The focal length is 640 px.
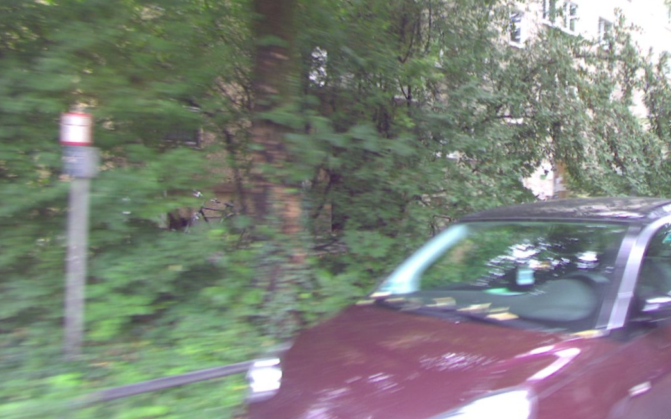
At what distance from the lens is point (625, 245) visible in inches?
110

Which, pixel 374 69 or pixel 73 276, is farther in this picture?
pixel 374 69

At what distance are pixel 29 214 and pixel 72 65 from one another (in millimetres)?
1262

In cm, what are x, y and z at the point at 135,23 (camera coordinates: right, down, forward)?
(-149, -137, 515)

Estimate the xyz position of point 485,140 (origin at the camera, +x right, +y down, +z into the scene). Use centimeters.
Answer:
(196, -87, 809)

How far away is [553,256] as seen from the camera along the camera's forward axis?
166 inches

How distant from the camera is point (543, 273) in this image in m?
4.31

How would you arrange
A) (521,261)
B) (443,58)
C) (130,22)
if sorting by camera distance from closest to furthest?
1. (521,261)
2. (130,22)
3. (443,58)

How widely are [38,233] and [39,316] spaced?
0.66 m

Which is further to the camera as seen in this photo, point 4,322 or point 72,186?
point 4,322

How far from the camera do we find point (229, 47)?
5.76 meters

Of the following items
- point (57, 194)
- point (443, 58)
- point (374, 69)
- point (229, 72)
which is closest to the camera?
point (57, 194)

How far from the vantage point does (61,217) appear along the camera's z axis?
5.45 meters

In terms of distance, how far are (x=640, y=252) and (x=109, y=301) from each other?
4.21 m

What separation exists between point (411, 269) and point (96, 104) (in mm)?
2689

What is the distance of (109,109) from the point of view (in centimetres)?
495

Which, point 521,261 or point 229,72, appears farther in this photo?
point 229,72

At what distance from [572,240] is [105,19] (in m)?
4.04

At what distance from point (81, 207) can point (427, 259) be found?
7.65 ft

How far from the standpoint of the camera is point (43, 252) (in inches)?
206

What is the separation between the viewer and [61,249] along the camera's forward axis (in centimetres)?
542

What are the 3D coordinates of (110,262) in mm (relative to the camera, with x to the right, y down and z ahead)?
(-1695, 389, 5268)

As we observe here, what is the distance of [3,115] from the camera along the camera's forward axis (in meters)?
4.98
